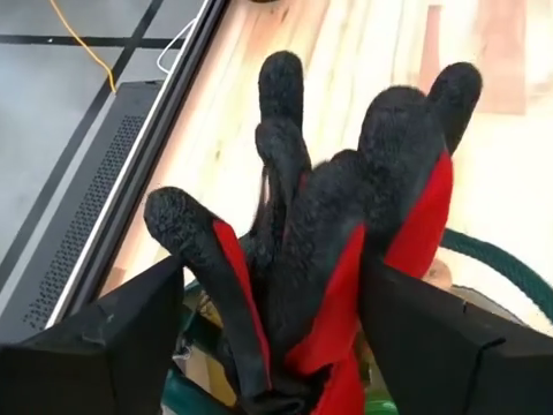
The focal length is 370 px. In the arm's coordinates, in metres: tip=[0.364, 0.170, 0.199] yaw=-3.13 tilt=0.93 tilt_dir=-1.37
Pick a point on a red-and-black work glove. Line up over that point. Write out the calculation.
Red-and-black work glove: pixel (338, 248)
Spot straight below the gripper: (271, 275)
Gap right in the picture ≈ 0.020 m
Gap up in the picture ≈ 0.003 m
Picture right, in the arm's axes = (cos(yaw), sin(yaw)) = (cos(-3.13), sin(-3.13)) = (-1.000, -0.012)
Picture up, in the arm's axes = (-sin(yaw), cos(yaw)) = (0.012, -1.000)
Move = gap right * picture right + gap up * picture up = 0.020 * (-1.000, -0.012) + 0.003 * (0.012, -1.000) = (-0.020, -0.003) m
Target = tip + move = (0.364, 0.170) + (-0.020, -0.003) = (0.344, 0.167) m
Distance to move = sqrt((-0.020)^2 + (-0.003)^2) = 0.02022 m
Lined up to begin with (within 0.02 m)? 0.02022 >= 0.02, so no
